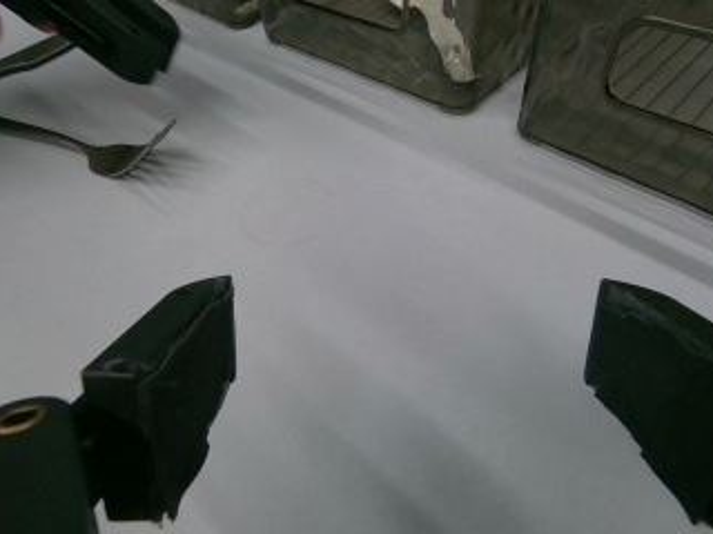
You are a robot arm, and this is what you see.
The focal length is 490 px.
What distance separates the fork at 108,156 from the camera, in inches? 9.3 in.
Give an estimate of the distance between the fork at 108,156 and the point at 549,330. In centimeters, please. 21.4 cm.
